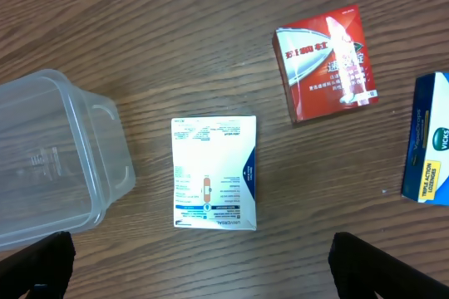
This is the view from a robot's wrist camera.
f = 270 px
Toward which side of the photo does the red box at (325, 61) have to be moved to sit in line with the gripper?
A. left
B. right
A
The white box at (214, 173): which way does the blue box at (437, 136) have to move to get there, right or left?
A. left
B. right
A
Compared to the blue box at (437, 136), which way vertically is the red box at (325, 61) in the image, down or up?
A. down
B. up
B
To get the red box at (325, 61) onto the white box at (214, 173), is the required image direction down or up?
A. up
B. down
B
